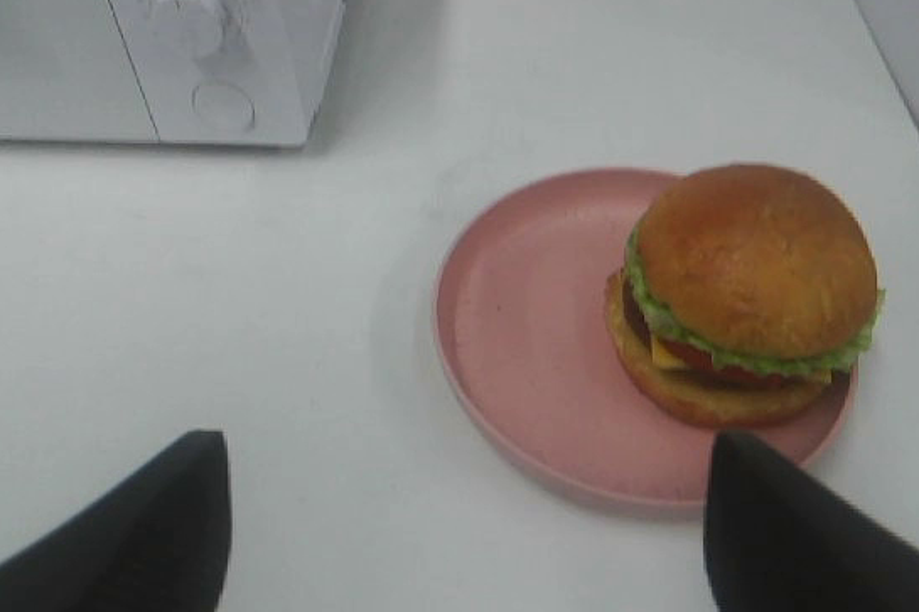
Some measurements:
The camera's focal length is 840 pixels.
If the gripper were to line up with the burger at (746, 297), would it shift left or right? right
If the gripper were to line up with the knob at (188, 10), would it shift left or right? left
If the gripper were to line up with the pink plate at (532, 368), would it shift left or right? right
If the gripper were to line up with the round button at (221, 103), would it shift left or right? left
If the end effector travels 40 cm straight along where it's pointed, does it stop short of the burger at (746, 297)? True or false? false
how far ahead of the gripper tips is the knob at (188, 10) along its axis 36.0 cm
